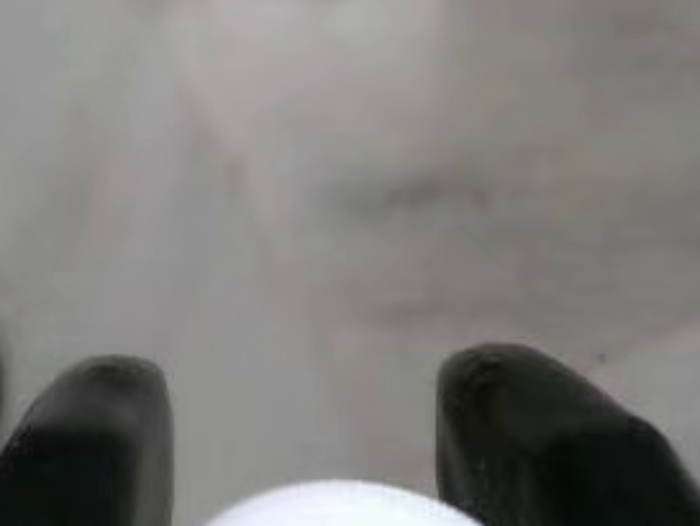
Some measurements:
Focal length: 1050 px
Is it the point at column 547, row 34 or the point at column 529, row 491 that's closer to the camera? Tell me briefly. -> Looks like the point at column 529, row 491.
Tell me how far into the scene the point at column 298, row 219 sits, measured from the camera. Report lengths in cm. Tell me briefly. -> Estimated at 74.0 centimeters.
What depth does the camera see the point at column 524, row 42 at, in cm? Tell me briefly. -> 77.5 centimeters from the camera.
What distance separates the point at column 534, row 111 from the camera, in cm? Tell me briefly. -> 75.2 centimeters, roughly.
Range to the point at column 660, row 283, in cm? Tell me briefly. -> 69.2 centimeters.
